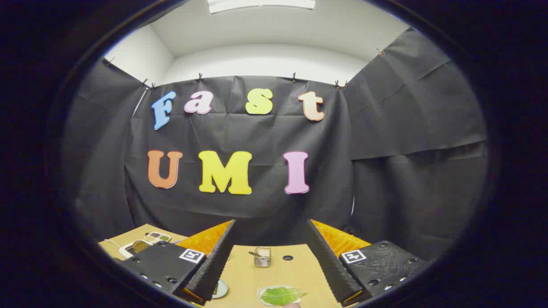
Of the toaster near (262, 257) and point (223, 193), nearest the camera position is the toaster near (262, 257).
Point (239, 204) is at a depth of 844 mm.
Relative to the camera, point (215, 143) sits at a depth of 889 mm.
Point (288, 250) has a depth from the camera of 633 mm.
Measured point to point, point (303, 197) and the toaster near (262, 257) are 522 mm apart.
The camera is separated from point (303, 197) by 890 mm.
